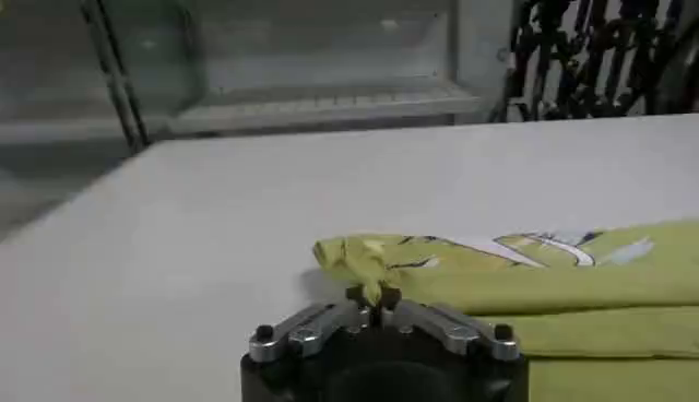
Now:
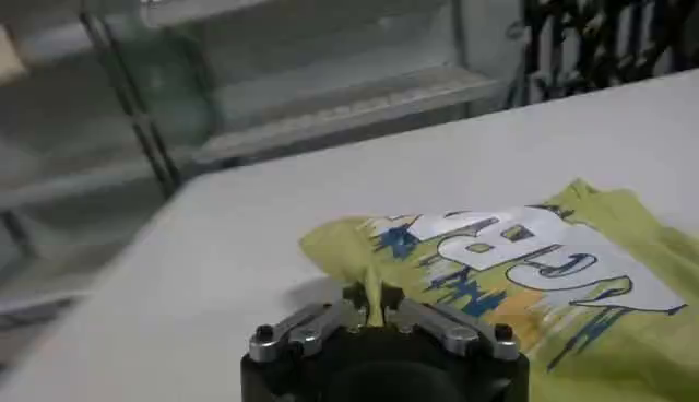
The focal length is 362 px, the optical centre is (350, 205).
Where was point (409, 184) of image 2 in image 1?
[369, 178]
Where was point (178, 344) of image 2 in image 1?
[101, 298]
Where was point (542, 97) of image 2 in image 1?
[521, 122]
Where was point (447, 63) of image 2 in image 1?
[436, 75]
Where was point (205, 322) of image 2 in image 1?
[134, 281]
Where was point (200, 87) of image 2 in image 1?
[188, 57]
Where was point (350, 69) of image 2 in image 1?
[341, 64]
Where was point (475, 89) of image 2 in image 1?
[458, 103]
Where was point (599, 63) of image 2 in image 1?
[579, 98]
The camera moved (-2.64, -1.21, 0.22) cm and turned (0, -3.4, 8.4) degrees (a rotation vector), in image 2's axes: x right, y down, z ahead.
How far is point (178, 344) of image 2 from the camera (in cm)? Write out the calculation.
In image 1: (101, 298)
Lens distortion: small
Without the rotation = (101, 298) rotated by (0, 3.4, -8.4) degrees = (147, 327)
Parallax in x = 147 - 178 = -31 px
Pixels from centre = 147 - 350 = -203 px
Depth = (focal length * move right - pixels from centre * move ahead) / parallax = (362 * (-2.64) - (-203) * 0.22) / (-31) = (-955.68 - (-44.66)) / (-31) = -911.02 / (-31) = 29.4 cm
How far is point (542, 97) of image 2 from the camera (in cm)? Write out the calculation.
In image 1: (521, 122)
Lens distortion: small
Without the rotation = (521, 122) rotated by (0, 3.4, -8.4) degrees = (533, 93)
Parallax in x = 533 - 542 = -9 px, too small to triangulate
Estimated depth ~ 117.0 cm
